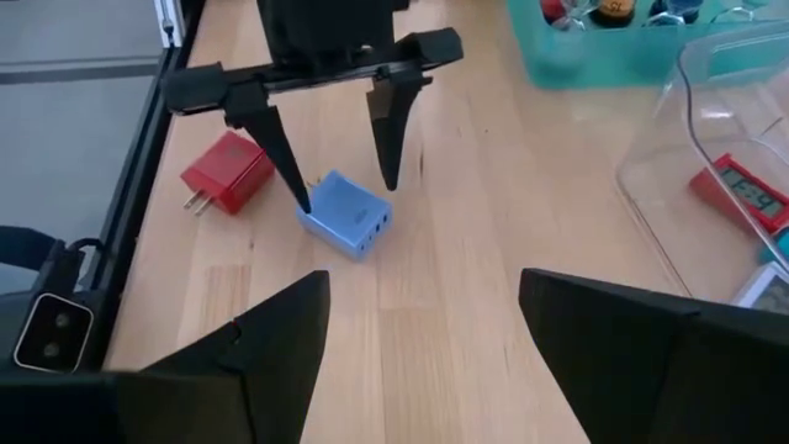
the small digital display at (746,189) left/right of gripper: Right
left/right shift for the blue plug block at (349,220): 4.2 cm left
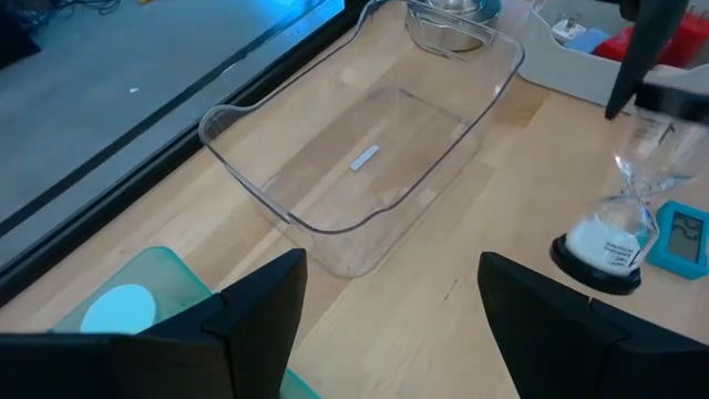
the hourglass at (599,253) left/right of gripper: Right
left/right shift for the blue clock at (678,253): 25.8 cm right
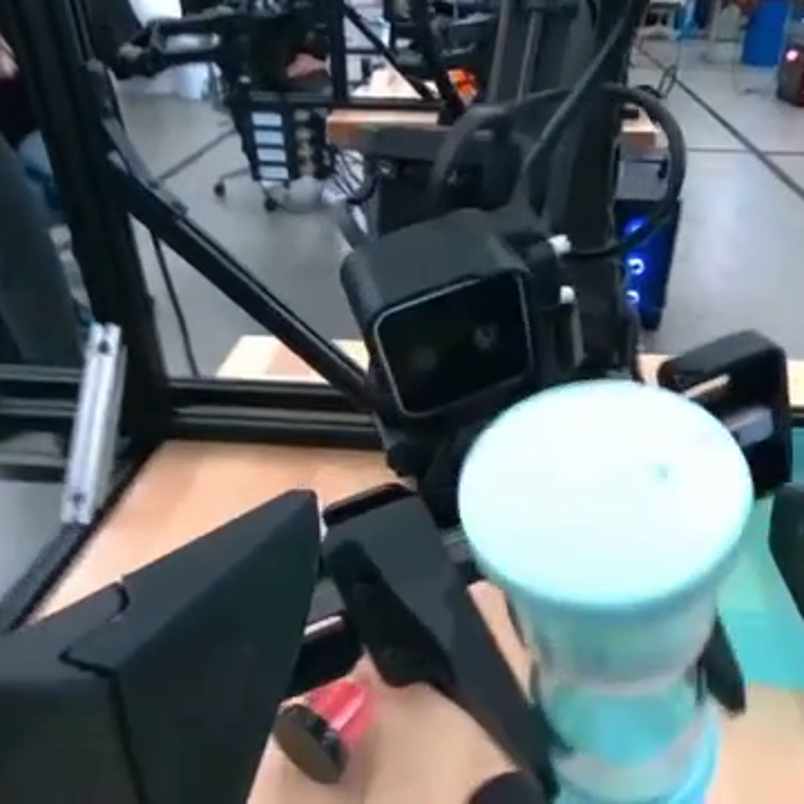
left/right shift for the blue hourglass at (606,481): 0.8 cm right
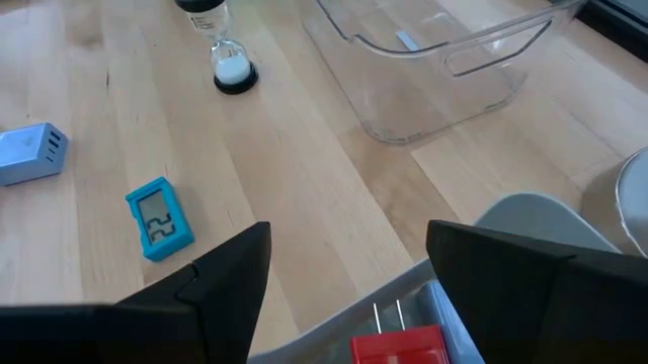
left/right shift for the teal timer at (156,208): 14.6 cm left
